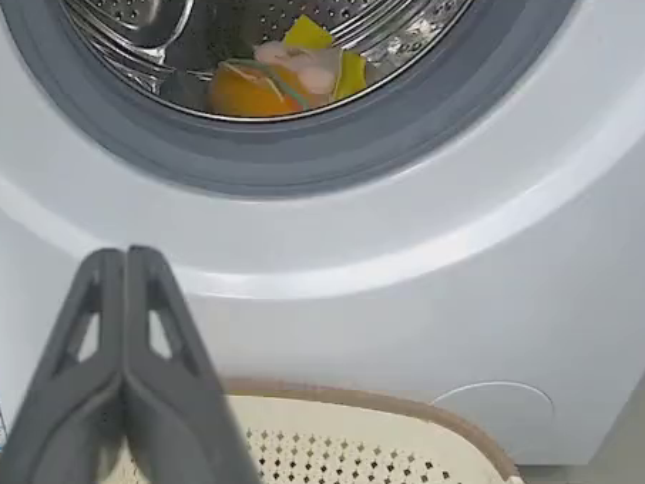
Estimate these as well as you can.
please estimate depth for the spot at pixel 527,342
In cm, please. approximately 58.5 cm
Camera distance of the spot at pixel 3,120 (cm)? approximately 42.5 cm
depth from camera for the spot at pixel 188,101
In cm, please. approximately 70.1 cm
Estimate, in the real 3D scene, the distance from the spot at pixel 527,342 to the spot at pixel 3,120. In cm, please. approximately 42.2 cm
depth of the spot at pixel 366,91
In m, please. approximately 0.521 m
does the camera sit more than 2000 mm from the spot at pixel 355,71 no
